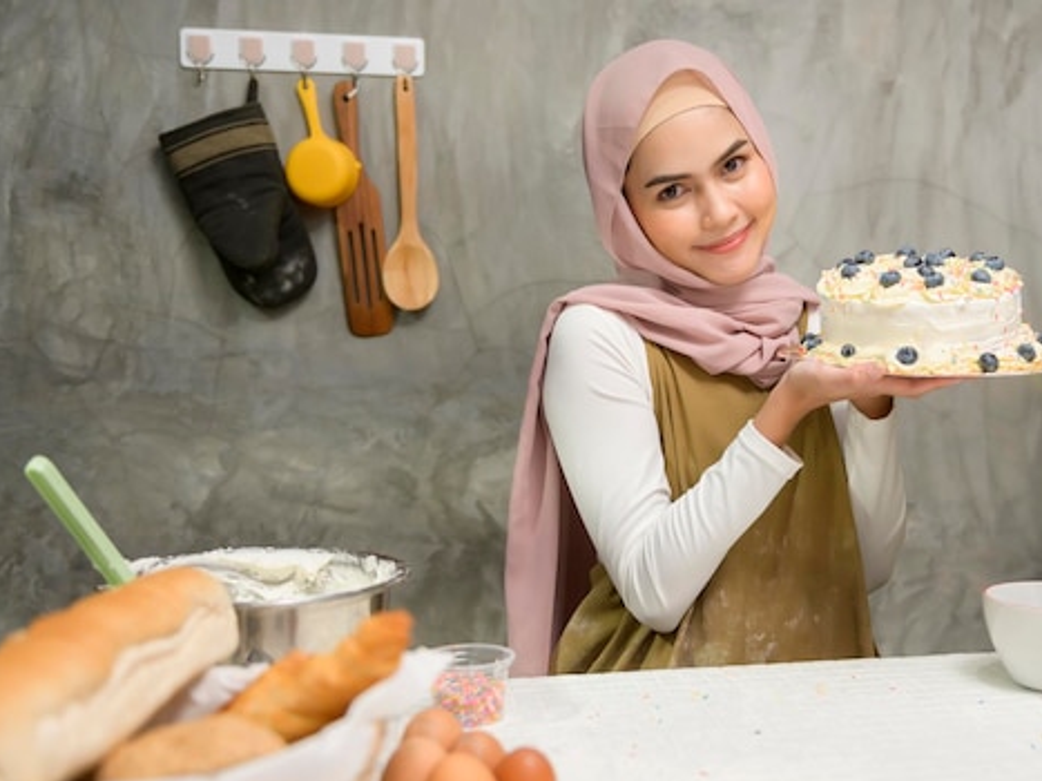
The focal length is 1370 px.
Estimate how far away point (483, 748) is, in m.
0.93
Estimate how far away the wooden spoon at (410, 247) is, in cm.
224.8
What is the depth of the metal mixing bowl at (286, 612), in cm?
122.1
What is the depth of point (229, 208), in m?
2.13
